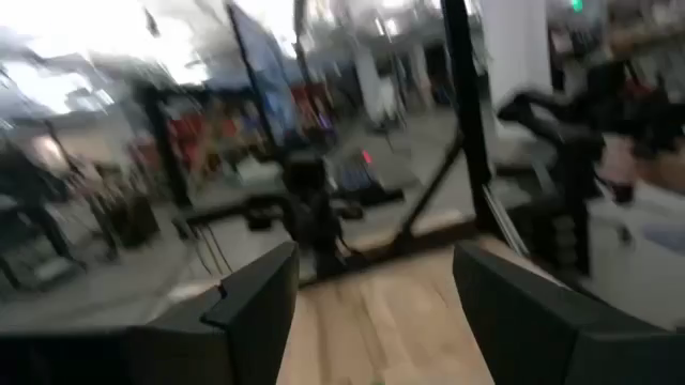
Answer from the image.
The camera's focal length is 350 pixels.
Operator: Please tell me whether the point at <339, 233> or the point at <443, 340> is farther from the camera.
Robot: The point at <339, 233>.
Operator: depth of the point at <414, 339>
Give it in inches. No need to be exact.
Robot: 21 inches.
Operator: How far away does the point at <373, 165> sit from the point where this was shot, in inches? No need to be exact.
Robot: 52 inches.
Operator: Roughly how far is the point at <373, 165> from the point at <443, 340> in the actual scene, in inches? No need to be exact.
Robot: 35 inches.
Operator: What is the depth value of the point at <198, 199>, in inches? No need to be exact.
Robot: 47 inches.
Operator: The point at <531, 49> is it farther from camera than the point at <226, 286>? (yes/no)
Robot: Yes.
